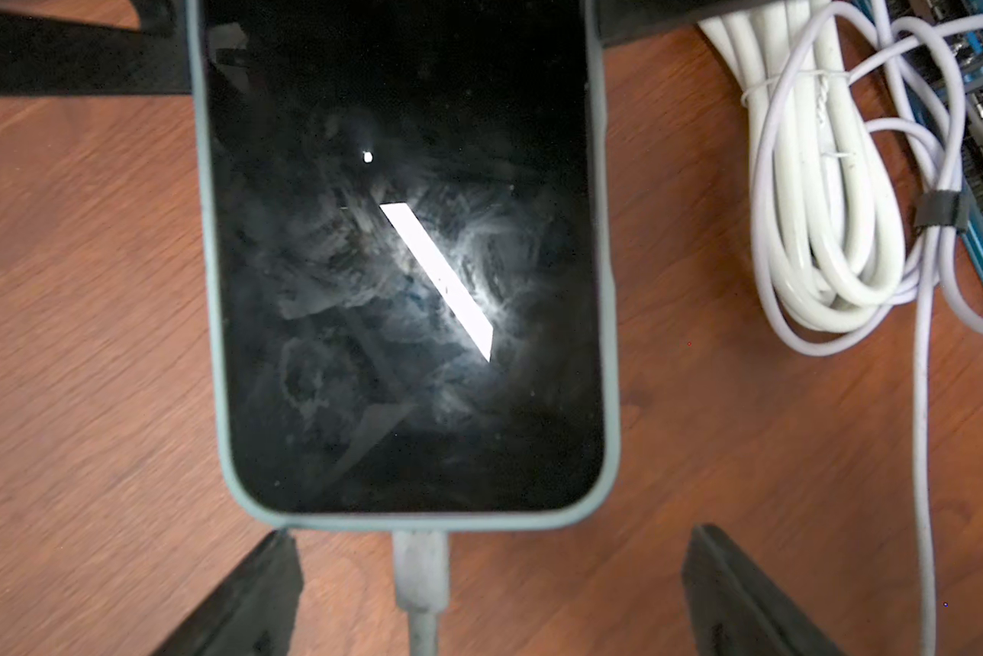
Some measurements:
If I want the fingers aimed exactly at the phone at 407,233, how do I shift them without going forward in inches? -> 0.7 inches to the left, 2.0 inches up
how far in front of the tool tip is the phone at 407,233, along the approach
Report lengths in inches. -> 0.9 inches
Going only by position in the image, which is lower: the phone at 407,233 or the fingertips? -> the fingertips
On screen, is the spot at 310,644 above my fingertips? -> no
